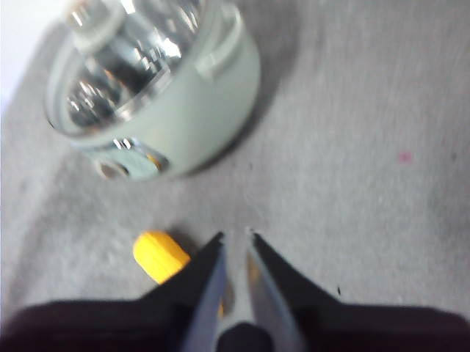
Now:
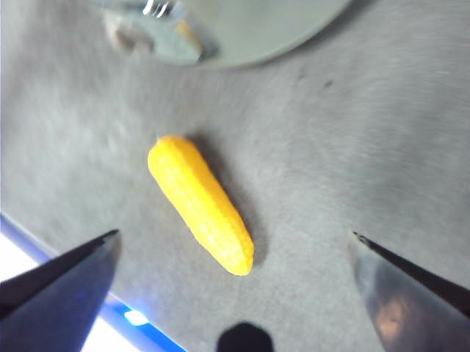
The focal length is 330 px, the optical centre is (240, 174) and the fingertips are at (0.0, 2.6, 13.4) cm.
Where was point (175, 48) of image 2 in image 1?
[141, 169]
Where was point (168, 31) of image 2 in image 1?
[132, 157]
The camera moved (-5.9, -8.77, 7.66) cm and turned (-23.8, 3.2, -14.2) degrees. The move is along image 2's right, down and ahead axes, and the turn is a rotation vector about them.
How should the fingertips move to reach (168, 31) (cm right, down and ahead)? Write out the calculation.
In image 1: (132, 157)
Lens distortion: small
With the camera's turn undone = (132, 157) rotated by (23.8, -3.2, 14.2) degrees = (122, -28)
Shift in y = -28 - 31 = -59 px
Pixels from centre = -28 - 174 = -202 px
Depth = (focal length × move down - pixels from centre × move ahead) / shift = (330 × (-8.77) - (-202) × 7.66) / (-59) = (-2894.1 - (-1547.32)) / (-59) = -1346.78 / (-59) = 22.8 cm
Right of the camera = (x - centre x) × depth / focal length = (168 - 240) × 22.8 / 330 = -5.0 cm
Down from the camera = (y - centre y) × depth / focal length = (31 - 174) × 22.8 / 330 = -9.9 cm
Offset = (right, down, depth) - fingertips = (-5.0, -9.9, 22.8) - (0.0, 2.6, 13.4) = (-5.0, -12.5, 9.4) cm
If I closed now, would that point be between the fingertips? no
